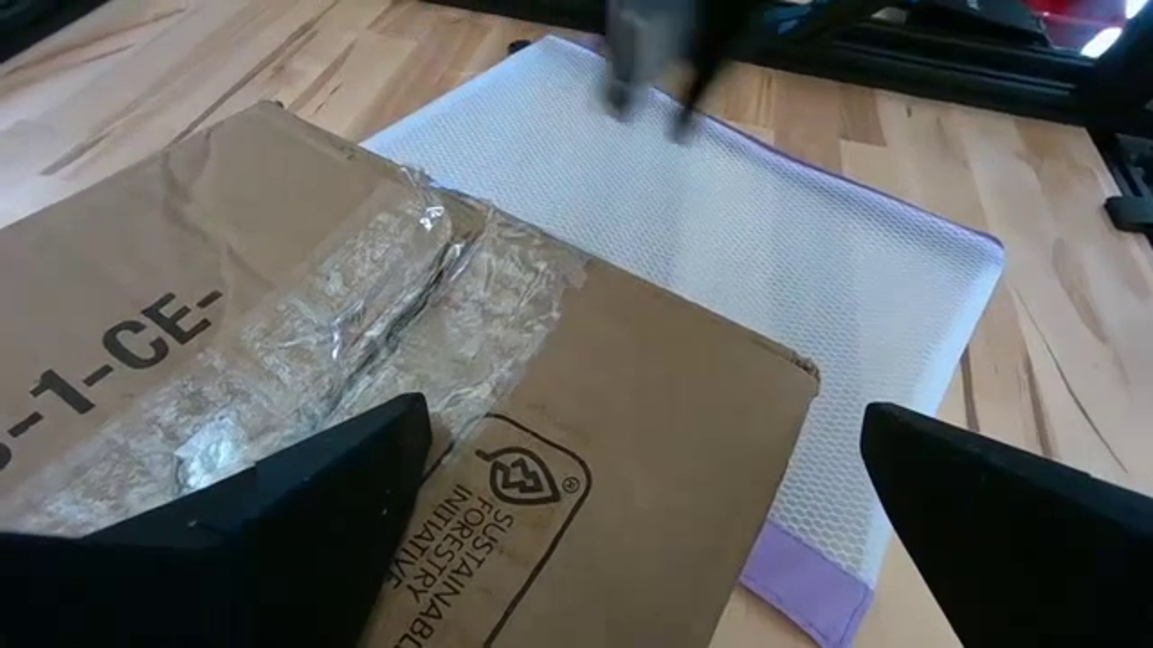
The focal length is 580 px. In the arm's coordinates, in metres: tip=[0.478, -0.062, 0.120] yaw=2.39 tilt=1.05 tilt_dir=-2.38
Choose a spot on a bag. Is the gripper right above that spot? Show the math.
Bag: at (791, 270)
Where the gripper would land: (634, 433)
Gap right in the picture ≈ 0.116 m
Gap up in the picture ≈ 0.173 m
Picture right, in the arm's axes = (cos(yaw), sin(yaw)) = (cos(2.39), sin(2.39)) = (-0.731, 0.683)
Picture up, in the arm's axes = (-sin(yaw), cos(yaw)) = (-0.683, -0.731)
Move = gap right * picture right + gap up * picture up = 0.116 * (-0.731, 0.683) + 0.173 * (-0.683, -0.731) = (-0.203, -0.047) m
Goal = tip + move = (0.478, -0.062) + (-0.203, -0.047) = (0.275, -0.109) m
Length of the move = sqrt((-0.203)^2 + (-0.047)^2) = 0.208 m
Lined up (within 0.02 m)? 0.208 >= 0.02, so no
